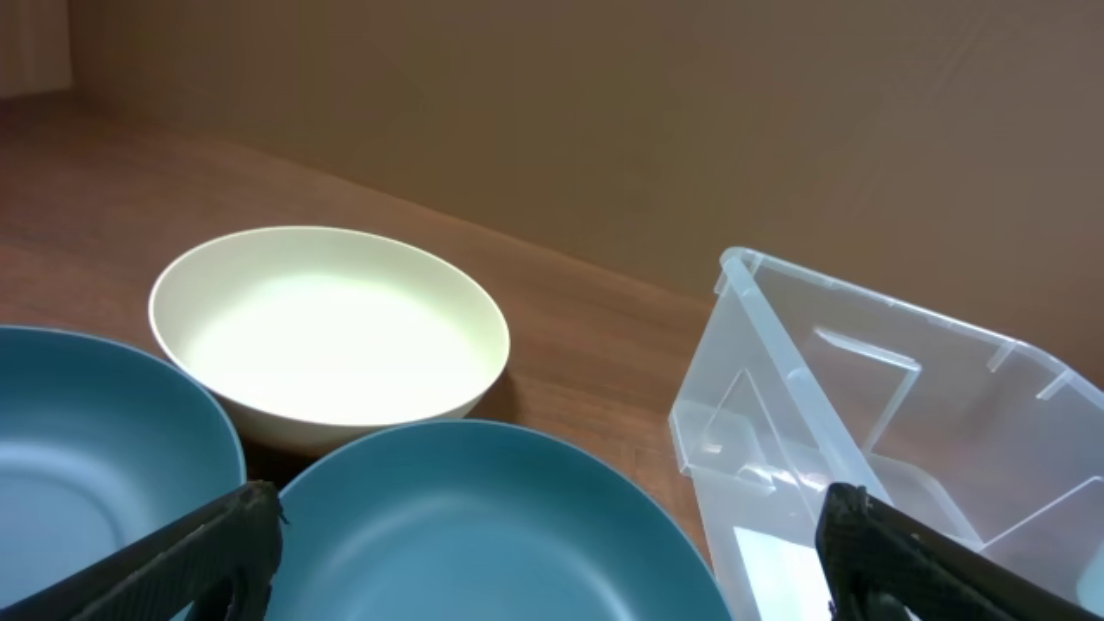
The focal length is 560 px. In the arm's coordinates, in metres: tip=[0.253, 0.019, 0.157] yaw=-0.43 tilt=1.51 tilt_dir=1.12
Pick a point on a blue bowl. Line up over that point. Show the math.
Blue bowl: at (483, 516)
Going straight down, the gripper lands: below the picture
Gap right in the picture: about 0.017 m
Gap up in the picture: about 0.133 m
Picture right, in the arm's axes = (cos(yaw), sin(yaw)) = (cos(-0.43), sin(-0.43)) = (0.909, -0.417)
Picture up, in the arm's axes = (-sin(yaw), cos(yaw)) = (0.417, 0.909)
Move = gap right * picture right + gap up * picture up = 0.017 * (0.909, -0.417) + 0.133 * (0.417, 0.909) = (0.071, 0.114) m
New position = tip + move = (0.253, 0.019) + (0.071, 0.114) = (0.324, 0.133) m
Distance to move = sqrt(0.071^2 + 0.114^2) = 0.134 m
Lined up to begin with (within 0.02 m)? 0.134 >= 0.02, so no
